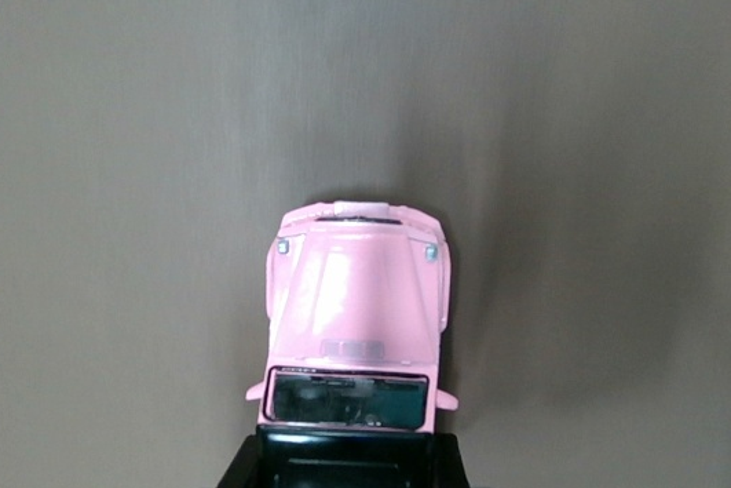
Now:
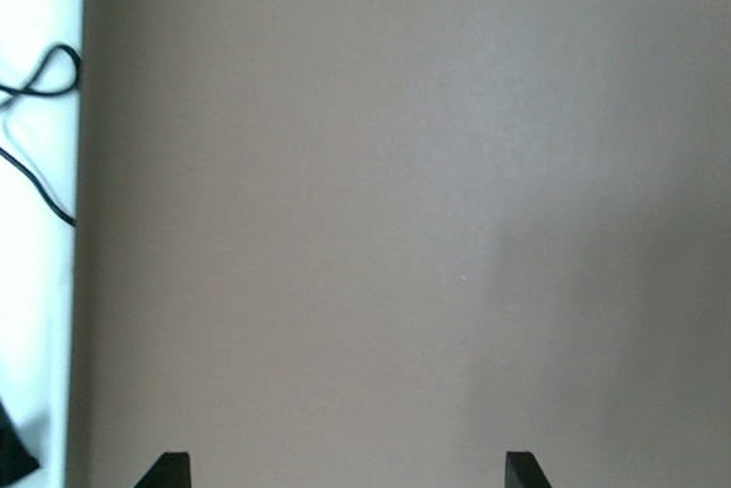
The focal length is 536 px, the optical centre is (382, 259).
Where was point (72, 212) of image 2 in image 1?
out of view
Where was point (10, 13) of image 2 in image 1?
out of view
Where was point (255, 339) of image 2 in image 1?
out of view
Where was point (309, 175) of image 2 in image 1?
out of view
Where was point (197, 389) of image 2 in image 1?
out of view
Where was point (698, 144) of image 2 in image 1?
[528, 305]
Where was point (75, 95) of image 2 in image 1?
out of view
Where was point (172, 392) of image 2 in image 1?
out of view
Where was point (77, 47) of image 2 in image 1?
out of view
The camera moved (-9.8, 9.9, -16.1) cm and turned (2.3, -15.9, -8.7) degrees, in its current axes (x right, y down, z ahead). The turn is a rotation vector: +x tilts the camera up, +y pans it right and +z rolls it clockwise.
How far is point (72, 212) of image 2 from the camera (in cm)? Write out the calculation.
Match in image 1: out of view, so can't triangulate
Depth by eye ≈ 48.4 cm
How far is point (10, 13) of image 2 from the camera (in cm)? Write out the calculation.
Match in image 1: out of view, so can't triangulate
Depth by eye ≈ 47.3 cm
